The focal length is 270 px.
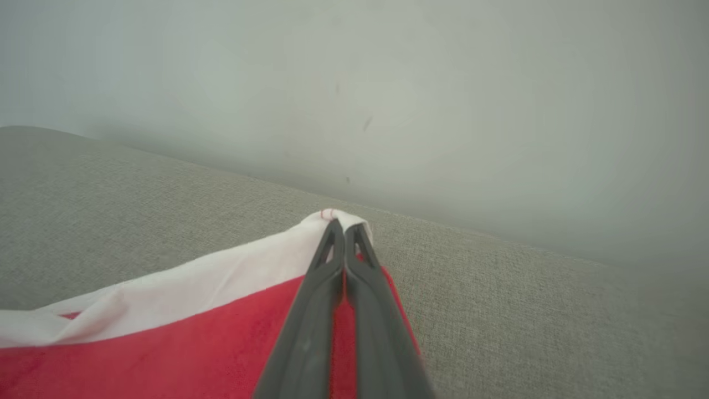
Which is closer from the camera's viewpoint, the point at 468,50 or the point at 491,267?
the point at 491,267

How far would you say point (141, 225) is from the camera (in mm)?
197

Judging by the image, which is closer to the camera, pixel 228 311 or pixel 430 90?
pixel 228 311

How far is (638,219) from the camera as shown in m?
0.26

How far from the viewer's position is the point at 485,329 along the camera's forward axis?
0.14 meters

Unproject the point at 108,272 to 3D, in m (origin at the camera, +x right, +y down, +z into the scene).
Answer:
(-0.155, 0.034, 0.167)

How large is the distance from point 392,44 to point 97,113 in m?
0.57

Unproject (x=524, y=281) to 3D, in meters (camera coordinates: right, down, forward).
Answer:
(0.098, 0.036, 0.156)

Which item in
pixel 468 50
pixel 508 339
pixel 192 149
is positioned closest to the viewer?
pixel 508 339

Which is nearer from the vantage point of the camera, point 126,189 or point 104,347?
point 104,347

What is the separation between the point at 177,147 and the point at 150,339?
41.6 cm

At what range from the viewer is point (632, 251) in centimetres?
28.5

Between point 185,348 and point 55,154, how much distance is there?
314mm

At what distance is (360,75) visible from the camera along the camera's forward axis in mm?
266

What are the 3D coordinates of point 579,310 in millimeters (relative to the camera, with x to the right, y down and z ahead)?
(120, 49, 141)

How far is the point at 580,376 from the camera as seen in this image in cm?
11.7

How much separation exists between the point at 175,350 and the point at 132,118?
19.34 inches

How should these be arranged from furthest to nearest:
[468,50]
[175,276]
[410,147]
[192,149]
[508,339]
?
[192,149] > [410,147] > [468,50] > [175,276] > [508,339]

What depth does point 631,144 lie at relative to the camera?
0.22 metres

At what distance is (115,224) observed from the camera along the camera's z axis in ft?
0.65

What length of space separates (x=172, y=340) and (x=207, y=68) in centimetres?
31.9

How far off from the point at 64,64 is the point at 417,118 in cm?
59.4

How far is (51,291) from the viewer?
15.7 cm
